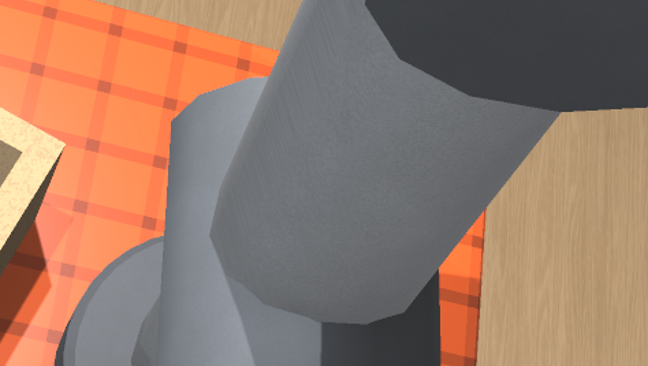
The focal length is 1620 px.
[INFO] nearer of the spot at pixel (312, 238) and the spot at pixel (133, 226): spot at pixel (312, 238)
[INFO] closer to viewer the spot at pixel (460, 309) vs the spot at pixel (19, 221): spot at pixel (19, 221)
[INFO] camera range to the spot at pixel (183, 123) (inches): 23
[INFO] the spot at pixel (460, 309) / the spot at pixel (201, 217) distance (inches): 10
[INFO] the spot at pixel (181, 347) depth (from camera) (inches): 21
[INFO] camera-to-spot at pixel (201, 217) distance (inches): 22
